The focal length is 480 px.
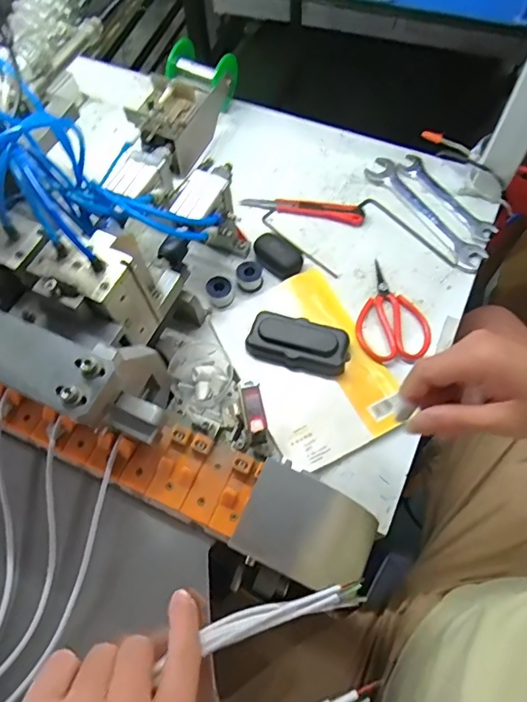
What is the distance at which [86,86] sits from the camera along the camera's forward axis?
72.2 cm

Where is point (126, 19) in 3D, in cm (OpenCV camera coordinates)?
(-52.2, -126.5, 181.8)

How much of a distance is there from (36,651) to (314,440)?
0.280 meters

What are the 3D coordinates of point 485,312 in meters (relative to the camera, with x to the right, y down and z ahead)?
(0.310, -0.054, 0.667)

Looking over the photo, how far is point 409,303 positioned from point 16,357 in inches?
15.76

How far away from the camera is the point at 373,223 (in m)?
0.586

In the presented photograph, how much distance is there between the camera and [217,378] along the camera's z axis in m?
0.486

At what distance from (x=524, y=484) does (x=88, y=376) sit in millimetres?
479

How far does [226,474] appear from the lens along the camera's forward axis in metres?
0.343

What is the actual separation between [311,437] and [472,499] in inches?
9.28

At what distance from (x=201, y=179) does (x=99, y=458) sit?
0.304 m

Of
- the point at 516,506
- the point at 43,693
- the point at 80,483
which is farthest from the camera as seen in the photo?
the point at 516,506

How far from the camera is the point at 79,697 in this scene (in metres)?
0.233

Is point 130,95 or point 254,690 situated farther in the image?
point 130,95

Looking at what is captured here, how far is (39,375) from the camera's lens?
29.5cm

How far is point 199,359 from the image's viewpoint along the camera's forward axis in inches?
20.69

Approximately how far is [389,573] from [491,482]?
19.6cm

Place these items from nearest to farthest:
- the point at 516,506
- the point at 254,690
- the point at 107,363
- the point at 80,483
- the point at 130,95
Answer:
the point at 107,363, the point at 80,483, the point at 254,690, the point at 516,506, the point at 130,95

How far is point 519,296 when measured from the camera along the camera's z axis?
1084 millimetres

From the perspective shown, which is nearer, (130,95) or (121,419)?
(121,419)

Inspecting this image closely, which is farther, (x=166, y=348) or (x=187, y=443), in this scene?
(x=166, y=348)

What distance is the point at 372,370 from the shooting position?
0.506m

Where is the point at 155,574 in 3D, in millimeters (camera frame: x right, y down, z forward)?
(-73, 151, 322)
